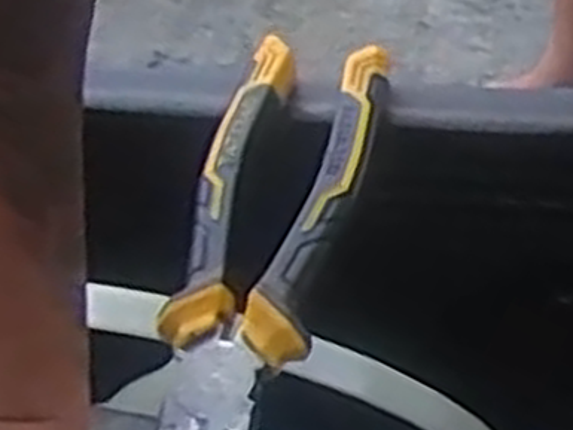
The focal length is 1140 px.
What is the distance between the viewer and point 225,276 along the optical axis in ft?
1.27

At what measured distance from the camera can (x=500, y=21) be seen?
45.37 inches

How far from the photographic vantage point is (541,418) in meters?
0.52

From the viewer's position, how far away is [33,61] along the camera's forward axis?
28.6 centimetres

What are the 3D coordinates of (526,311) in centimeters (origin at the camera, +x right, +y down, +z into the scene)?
(11.0, 4.5, 51.8)

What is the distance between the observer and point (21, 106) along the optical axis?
291mm

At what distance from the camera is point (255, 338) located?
1.223 ft

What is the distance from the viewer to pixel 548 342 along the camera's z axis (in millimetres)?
520

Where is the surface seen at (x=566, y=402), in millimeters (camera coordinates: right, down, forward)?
(129, 87, 520)

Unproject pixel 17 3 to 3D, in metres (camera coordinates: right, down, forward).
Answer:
(-0.061, -0.049, 0.272)

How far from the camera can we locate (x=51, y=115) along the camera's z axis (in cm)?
30.0

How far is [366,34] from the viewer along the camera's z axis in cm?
117.0
